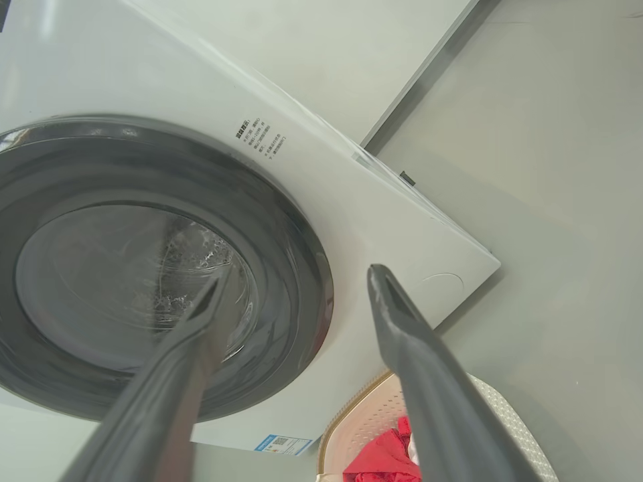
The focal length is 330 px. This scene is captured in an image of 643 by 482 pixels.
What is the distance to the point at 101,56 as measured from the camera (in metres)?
0.299

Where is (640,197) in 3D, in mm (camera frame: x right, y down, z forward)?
(413, -56, 422)

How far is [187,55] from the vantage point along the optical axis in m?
0.315

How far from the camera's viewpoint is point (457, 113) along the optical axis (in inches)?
32.65

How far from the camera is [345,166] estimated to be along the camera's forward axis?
0.394m

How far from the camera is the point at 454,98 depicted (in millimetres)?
868

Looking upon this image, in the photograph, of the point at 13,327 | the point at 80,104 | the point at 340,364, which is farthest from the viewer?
the point at 340,364

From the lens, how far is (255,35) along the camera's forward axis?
0.804 metres

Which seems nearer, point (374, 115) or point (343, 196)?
point (343, 196)

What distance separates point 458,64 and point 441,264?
27.39 inches

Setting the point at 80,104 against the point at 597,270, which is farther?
the point at 597,270

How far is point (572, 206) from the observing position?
494 mm

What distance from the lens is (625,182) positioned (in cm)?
44.5

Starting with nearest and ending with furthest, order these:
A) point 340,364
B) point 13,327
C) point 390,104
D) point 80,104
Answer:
1. point 80,104
2. point 13,327
3. point 340,364
4. point 390,104

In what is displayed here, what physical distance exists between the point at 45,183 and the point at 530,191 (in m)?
0.673

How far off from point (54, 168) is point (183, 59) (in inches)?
6.44

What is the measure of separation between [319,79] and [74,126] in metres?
0.689

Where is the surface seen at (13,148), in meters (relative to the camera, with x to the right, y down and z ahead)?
(-0.284, -0.086, 0.296)

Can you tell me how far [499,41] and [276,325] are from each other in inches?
33.35

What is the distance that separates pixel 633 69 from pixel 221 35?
2.606 feet

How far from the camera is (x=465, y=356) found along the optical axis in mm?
526

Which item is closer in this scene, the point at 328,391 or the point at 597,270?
the point at 597,270

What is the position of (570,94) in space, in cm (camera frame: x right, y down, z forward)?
(42.9, -25.2, 58.0)
